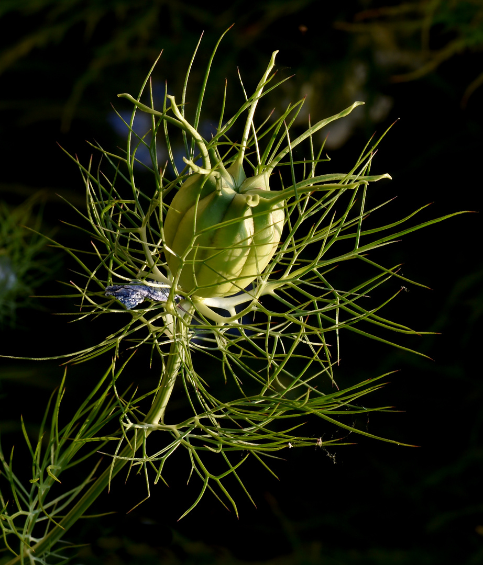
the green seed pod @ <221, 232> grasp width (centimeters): 2.2
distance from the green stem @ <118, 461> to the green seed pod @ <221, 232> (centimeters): 4.8
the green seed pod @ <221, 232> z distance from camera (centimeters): 12.6
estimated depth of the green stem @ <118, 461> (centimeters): 14.1
